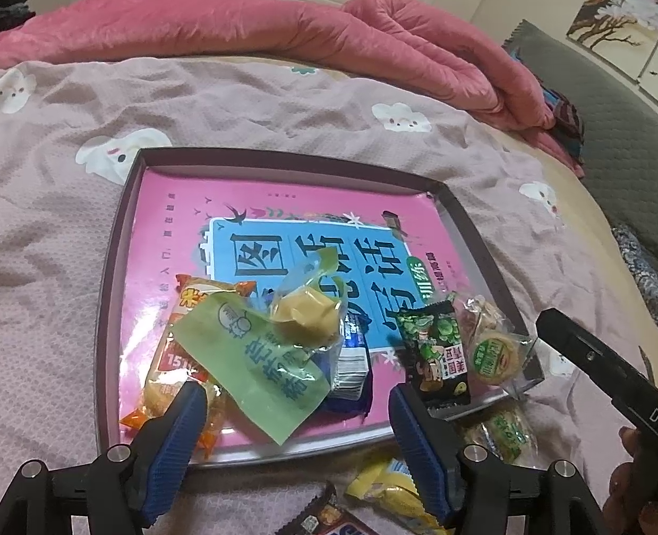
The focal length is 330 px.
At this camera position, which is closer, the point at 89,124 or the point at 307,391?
the point at 307,391

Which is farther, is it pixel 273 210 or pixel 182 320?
pixel 273 210

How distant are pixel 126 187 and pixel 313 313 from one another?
0.156 meters

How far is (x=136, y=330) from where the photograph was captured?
6.36 inches

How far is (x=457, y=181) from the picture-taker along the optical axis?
38.0 cm

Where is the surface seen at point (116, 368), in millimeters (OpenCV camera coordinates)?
(-112, 51, 141)

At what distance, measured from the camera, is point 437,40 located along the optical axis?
0.739 m

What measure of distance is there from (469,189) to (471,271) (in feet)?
0.426

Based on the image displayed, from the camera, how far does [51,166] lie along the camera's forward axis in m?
0.199

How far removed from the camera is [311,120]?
1.143 ft

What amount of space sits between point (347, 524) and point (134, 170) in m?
0.265

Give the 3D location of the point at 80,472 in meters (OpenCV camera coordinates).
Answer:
(-0.066, 0.053, 0.056)

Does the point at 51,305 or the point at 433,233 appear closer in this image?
the point at 51,305

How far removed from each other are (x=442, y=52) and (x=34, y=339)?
39.93 inches

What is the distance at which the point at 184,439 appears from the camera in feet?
0.271

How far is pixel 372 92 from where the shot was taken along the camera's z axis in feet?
1.464

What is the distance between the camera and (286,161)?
27.3 centimetres

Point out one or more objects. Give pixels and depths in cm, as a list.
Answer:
- green packet [265, 368]: 15.1 cm
- yellow packet [398, 496]: 14.1 cm
- dark tray [110, 310]: 14.7 cm
- rolled pink quilt [361, 34]: 57.6 cm
